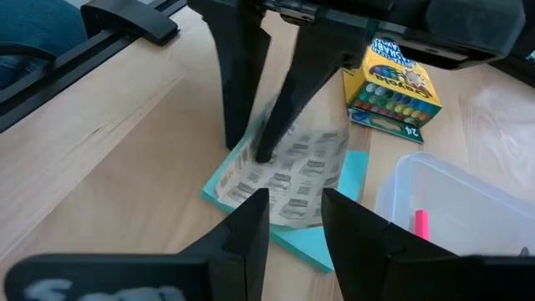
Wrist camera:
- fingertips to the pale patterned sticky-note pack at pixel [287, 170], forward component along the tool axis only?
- 53 mm
